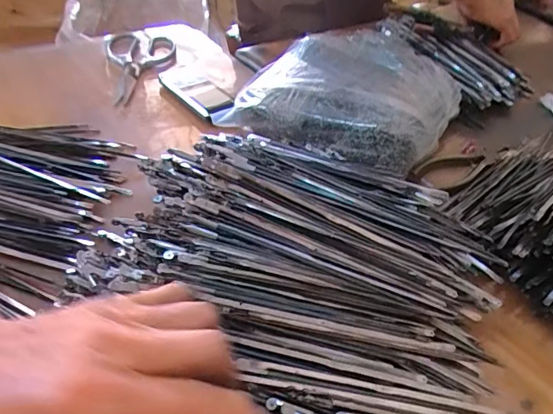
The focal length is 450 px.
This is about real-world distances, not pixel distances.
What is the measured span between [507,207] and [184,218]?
28.4 centimetres

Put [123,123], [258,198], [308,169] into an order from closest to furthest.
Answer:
[258,198]
[308,169]
[123,123]

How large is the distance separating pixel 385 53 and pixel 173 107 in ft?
0.91

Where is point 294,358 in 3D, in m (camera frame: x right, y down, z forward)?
(0.011, 0.094, 0.282)

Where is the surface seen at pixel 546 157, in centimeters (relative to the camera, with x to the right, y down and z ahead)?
(29.3, -5.3, 49.3)

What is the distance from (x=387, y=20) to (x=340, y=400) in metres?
0.60

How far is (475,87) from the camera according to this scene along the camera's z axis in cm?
61.7

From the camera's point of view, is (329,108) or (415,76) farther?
(415,76)

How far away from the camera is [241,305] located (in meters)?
0.29

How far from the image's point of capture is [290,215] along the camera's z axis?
0.32 meters

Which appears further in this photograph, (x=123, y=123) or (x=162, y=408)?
(x=123, y=123)

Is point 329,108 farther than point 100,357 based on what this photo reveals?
Yes

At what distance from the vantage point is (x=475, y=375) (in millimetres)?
304

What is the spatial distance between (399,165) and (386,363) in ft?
0.80

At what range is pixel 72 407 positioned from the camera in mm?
168

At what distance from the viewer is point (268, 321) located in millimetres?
290

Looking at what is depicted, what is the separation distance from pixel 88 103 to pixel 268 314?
18.49 inches

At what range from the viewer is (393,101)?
18.60 inches

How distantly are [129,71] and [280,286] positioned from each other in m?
0.46

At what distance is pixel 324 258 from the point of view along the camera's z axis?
30.9 cm

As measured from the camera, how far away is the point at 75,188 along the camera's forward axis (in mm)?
429

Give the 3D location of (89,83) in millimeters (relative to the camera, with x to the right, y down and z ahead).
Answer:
(-277, -184, 675)

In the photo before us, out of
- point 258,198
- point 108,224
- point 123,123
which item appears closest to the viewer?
point 258,198
